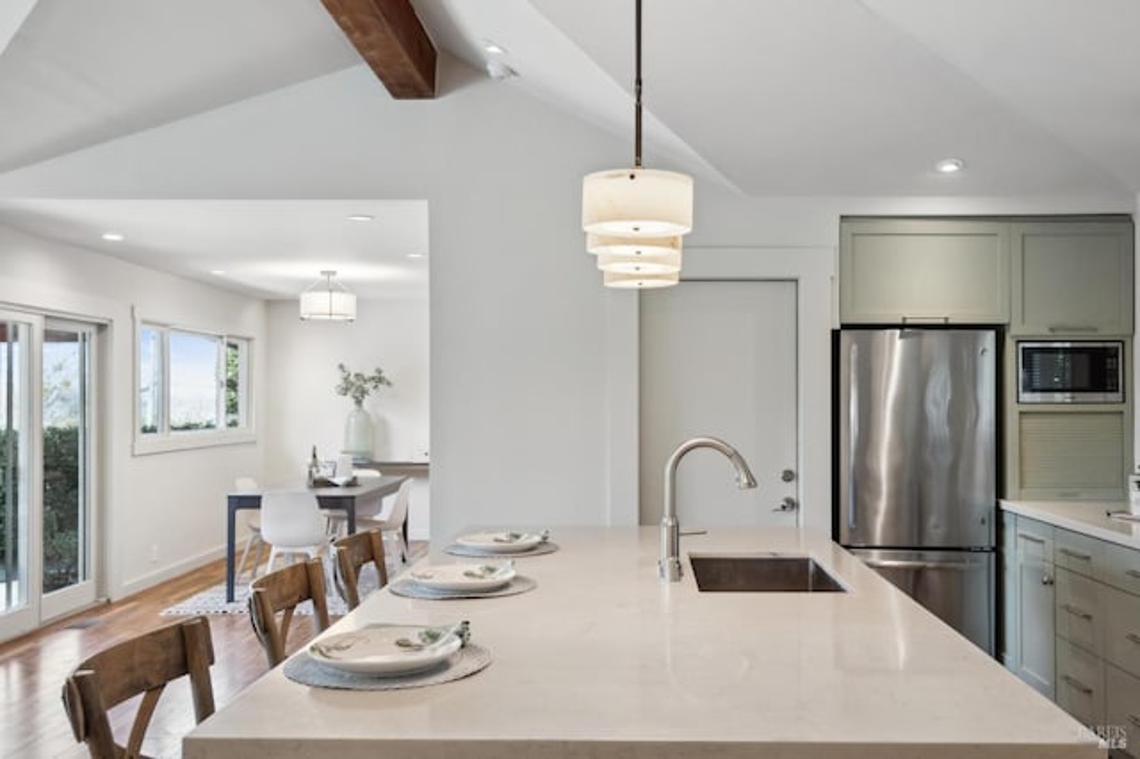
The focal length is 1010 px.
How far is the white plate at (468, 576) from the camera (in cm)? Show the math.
Opposite edges: (407, 576), (516, 574)
Real size: about 26.1 cm
Size in pixels = sqrt((516 - 407)^2 + (576 - 574)^2) = 109 px
Distance = focal length * real size / size in pixels = 1010 * 26.1 / 109 = 241.8 cm
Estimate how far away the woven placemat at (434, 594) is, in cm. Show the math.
Opposite edges: (389, 590), (536, 586)
Real size: about 34.3 cm
Size in pixels = sqrt((536 - 389)^2 + (590 - 586)^2) = 147 px
Distance = focal length * real size / size in pixels = 1010 * 34.3 / 147 = 235.7 cm
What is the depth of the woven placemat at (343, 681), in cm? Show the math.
Opposite edges: (282, 673), (488, 665)
Real size: about 33.5 cm
Size in pixels = sqrt((488 - 282)^2 + (673 - 665)^2) = 206 px
Distance = focal length * real size / size in pixels = 1010 * 33.5 / 206 = 164.2 cm
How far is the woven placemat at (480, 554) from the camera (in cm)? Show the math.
Opposite edges: (444, 552), (558, 550)
Real size: about 33.0 cm
Size in pixels = sqrt((558 - 444)^2 + (552 - 550)^2) = 114 px
Distance = focal length * real size / size in pixels = 1010 * 33.0 / 114 = 292.4 cm
